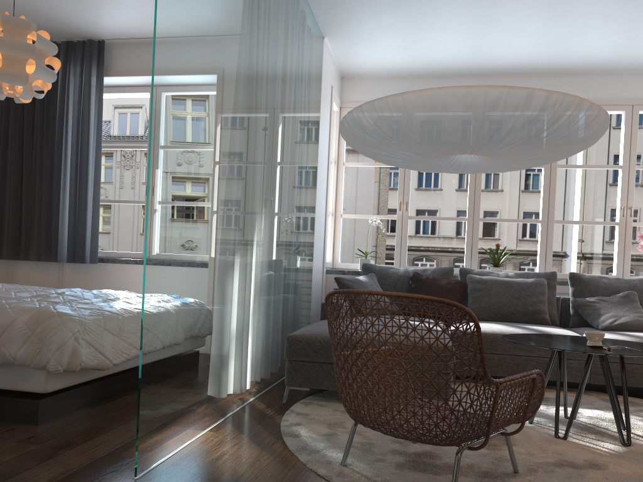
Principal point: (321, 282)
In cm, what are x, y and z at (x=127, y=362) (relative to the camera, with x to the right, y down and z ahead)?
(-113, 46, 323)

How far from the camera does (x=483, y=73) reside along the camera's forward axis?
539cm

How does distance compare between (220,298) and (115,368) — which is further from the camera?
(115,368)

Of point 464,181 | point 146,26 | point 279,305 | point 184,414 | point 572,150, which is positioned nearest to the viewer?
point 184,414

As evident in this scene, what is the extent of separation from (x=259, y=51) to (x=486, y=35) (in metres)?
2.38

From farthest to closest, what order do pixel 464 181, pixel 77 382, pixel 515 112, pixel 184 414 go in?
1. pixel 464 181
2. pixel 77 382
3. pixel 515 112
4. pixel 184 414

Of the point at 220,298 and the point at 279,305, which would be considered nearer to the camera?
the point at 220,298

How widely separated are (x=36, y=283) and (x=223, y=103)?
3.62m

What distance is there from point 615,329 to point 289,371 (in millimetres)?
2587

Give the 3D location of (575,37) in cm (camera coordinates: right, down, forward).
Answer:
(207, -200, 453)

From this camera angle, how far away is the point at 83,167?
16.5 ft

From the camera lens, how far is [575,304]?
14.9ft

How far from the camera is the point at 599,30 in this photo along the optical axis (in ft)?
14.4

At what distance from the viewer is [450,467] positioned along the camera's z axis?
2.25m

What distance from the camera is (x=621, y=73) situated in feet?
17.0

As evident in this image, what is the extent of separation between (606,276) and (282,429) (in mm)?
3907

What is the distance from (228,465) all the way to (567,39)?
4340 millimetres

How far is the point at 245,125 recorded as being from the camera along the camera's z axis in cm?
293

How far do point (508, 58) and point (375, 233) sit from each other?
5761 centimetres

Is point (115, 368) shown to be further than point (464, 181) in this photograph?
No

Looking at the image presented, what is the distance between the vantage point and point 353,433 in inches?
86.8

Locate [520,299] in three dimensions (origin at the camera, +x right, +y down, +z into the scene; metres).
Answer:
(1.64, 0.13, 4.56)

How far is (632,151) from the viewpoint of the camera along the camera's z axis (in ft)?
17.0
